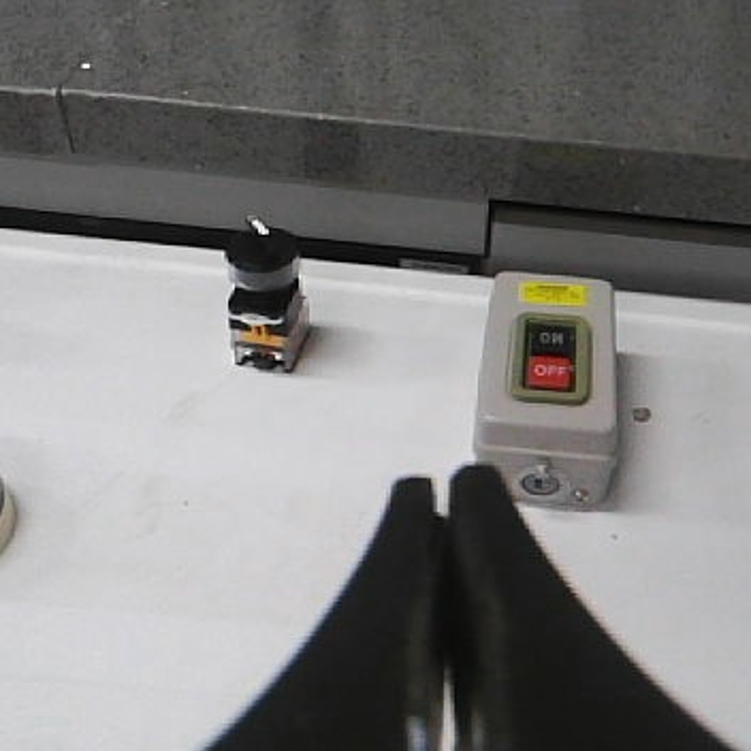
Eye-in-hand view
The maximum extent of the grey switch box at (545, 427) is roughly 10.6cm.
